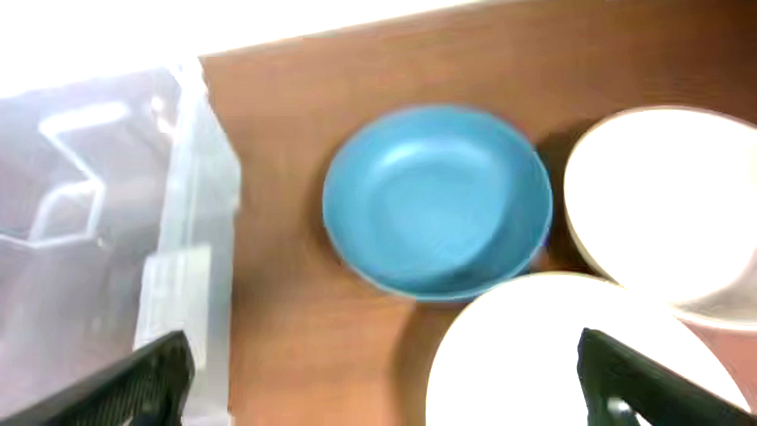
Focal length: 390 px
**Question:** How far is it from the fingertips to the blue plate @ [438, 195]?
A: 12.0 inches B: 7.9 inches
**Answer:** A: 12.0 inches

